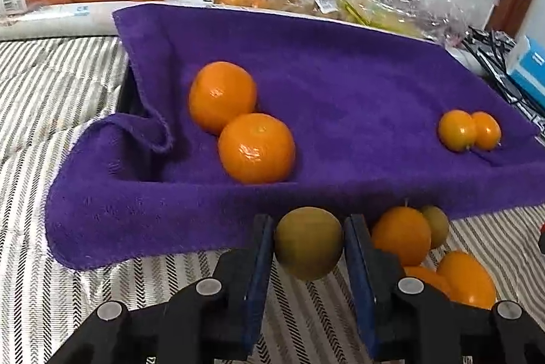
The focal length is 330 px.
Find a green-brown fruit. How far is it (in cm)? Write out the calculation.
Pixel: (308, 241)
Edge pixels: (305, 206), (312, 281)
Size in the image = sqrt((312 - 305)^2 + (281 - 206)^2) = 75 px
Real size ≈ 2.8 cm
Depth = focal length * real size / size in the image = 330 * 2.8 / 75 = 12.3 cm
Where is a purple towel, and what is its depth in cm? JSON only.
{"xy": [341, 68], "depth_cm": 31.6}
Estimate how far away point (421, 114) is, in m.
0.288
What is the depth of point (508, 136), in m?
0.274
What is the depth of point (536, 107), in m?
0.390
